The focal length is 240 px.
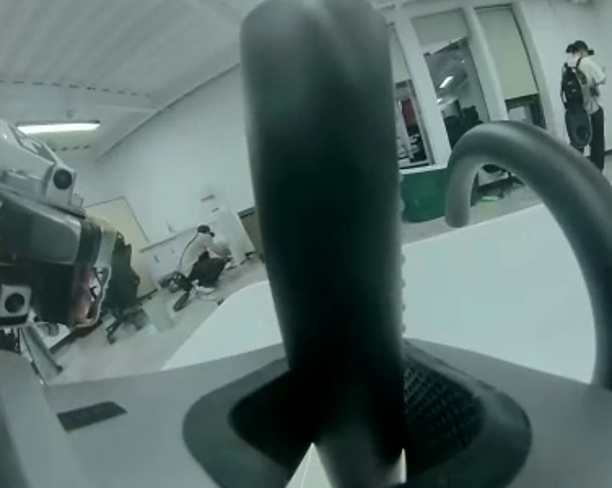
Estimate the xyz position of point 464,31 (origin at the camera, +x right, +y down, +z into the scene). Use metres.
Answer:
(1.842, -2.675, 1.976)

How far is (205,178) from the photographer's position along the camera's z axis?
3.417 meters

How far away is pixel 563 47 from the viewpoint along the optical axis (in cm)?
142.6

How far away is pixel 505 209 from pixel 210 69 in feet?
12.350

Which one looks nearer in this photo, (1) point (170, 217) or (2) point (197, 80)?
(2) point (197, 80)

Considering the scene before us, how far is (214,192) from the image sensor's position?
3.463m

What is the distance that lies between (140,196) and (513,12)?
614.7 centimetres

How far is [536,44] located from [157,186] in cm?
572.6

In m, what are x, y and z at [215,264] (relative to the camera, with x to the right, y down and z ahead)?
(-1.077, 0.248, 2.981)

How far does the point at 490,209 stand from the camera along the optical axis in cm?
189.7

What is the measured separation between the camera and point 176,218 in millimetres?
3780

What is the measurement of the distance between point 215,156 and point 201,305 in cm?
191.8

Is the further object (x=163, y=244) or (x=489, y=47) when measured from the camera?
(x=163, y=244)

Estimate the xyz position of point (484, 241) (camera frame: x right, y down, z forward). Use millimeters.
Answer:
(498, 3, 579)

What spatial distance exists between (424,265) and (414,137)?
2.847 metres

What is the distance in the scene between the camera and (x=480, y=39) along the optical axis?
6.043 feet

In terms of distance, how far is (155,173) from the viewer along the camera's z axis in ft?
11.811

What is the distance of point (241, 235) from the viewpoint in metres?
3.612

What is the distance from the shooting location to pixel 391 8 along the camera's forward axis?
2.092 meters

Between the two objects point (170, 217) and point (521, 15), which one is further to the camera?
point (170, 217)

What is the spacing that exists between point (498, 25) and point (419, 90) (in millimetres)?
1521
